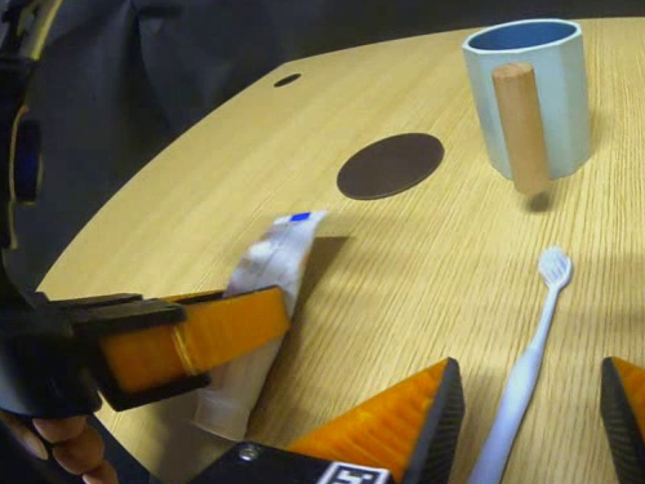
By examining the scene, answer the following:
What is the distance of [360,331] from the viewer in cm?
21.7

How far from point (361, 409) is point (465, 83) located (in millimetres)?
392

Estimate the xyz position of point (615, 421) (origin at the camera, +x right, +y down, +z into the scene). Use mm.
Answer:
(76, 65, 89)

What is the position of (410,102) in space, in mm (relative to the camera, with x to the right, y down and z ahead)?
(85, -164, 405)

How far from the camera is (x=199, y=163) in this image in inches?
21.87

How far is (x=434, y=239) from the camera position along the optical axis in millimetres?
239

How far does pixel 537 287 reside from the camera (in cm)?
17.9

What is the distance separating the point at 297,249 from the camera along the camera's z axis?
23.8cm

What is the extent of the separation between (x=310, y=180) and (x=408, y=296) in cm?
18.4

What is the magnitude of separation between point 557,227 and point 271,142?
364 millimetres

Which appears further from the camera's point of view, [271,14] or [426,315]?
[271,14]

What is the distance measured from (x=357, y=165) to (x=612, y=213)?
0.213 meters

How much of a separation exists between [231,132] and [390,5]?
1.119ft

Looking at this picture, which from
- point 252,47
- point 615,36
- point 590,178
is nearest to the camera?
point 590,178

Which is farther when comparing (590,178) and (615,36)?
(615,36)

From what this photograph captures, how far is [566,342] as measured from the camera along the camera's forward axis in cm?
15.0

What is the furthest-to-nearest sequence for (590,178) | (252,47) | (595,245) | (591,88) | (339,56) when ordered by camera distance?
(252,47)
(339,56)
(591,88)
(590,178)
(595,245)

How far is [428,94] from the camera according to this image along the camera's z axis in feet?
1.323

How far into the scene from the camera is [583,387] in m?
0.133

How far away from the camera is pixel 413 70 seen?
0.481m

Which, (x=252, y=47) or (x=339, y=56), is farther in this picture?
(x=252, y=47)

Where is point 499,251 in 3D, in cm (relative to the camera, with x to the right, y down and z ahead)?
(9.4, 0.6, 20.7)

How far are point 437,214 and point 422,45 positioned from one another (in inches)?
17.17
